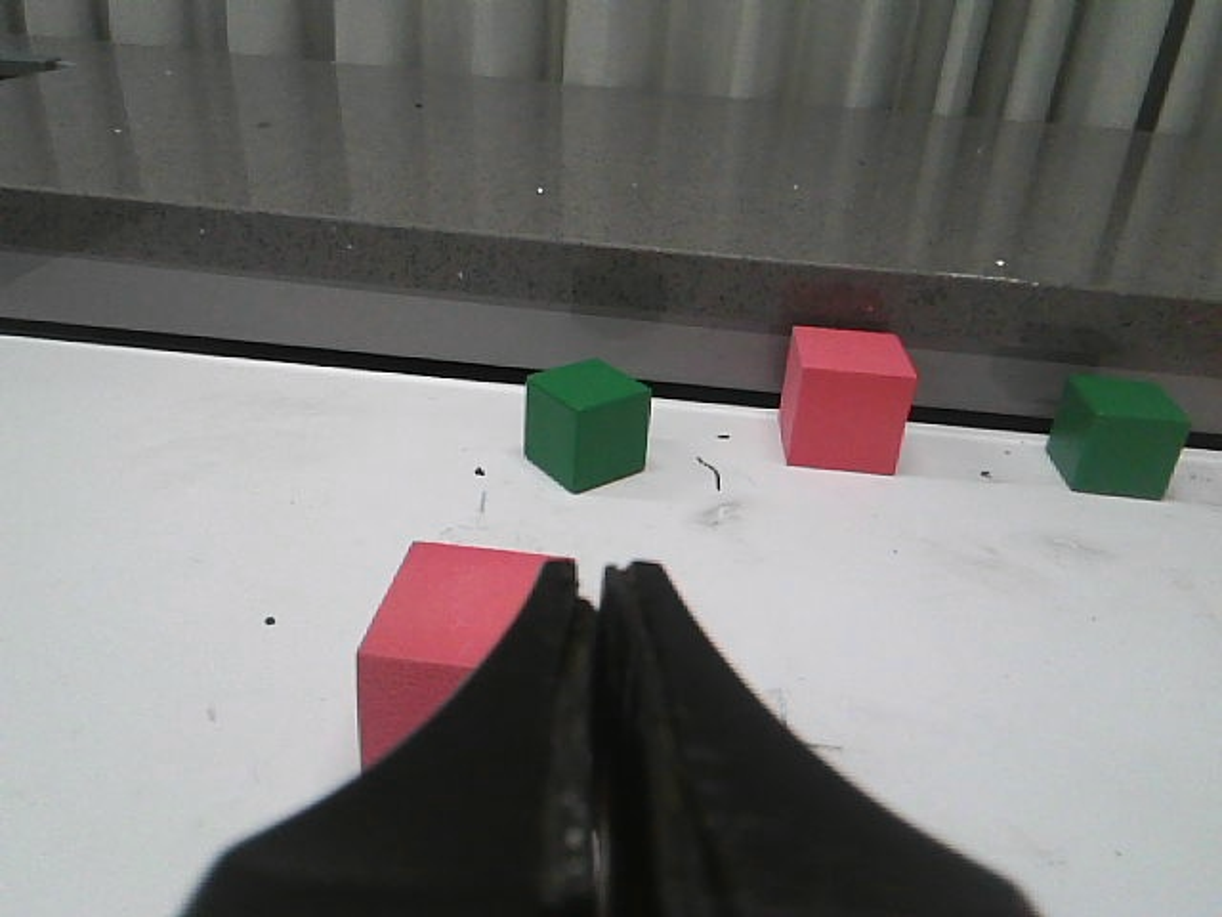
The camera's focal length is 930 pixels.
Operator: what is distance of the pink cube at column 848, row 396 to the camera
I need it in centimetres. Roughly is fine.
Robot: 50 centimetres.
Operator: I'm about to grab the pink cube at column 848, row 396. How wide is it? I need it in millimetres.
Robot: 70 millimetres.
